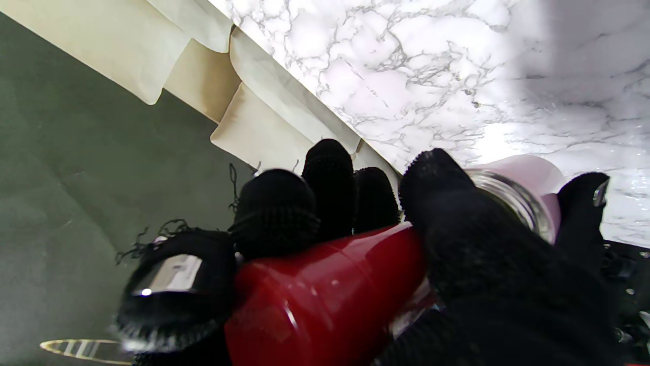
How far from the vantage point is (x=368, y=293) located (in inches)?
2.61

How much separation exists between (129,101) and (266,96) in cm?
27.3

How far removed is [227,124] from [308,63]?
252 millimetres

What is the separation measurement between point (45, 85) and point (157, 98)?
150 millimetres

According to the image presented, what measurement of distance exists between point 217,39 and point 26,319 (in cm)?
58.0

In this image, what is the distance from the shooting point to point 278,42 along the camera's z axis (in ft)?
1.420

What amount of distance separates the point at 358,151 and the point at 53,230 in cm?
70.7

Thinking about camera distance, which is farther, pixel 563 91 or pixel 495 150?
pixel 495 150

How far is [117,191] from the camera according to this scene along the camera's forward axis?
48.8 centimetres

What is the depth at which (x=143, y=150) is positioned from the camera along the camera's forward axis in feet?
1.659

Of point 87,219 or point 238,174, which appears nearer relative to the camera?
point 87,219

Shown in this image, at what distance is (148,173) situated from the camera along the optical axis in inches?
20.44

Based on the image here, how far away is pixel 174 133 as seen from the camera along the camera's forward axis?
54.0 centimetres

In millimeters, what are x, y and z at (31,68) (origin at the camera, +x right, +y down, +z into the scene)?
(-404, -166, 382)

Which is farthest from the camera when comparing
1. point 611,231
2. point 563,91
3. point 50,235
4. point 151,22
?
point 611,231

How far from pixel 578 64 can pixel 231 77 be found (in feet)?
1.836

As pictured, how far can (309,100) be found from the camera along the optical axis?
2.226 feet

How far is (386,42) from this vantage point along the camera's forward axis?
1.079 feet

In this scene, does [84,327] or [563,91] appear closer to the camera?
[563,91]

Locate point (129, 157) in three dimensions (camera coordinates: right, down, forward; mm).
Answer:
(-335, -52, 492)

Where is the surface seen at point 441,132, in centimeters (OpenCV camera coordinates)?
(20.7, -9.1, 46.5)

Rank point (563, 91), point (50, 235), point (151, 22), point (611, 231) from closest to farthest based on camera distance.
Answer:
point (563, 91) → point (50, 235) → point (151, 22) → point (611, 231)

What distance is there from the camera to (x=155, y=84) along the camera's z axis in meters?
0.497
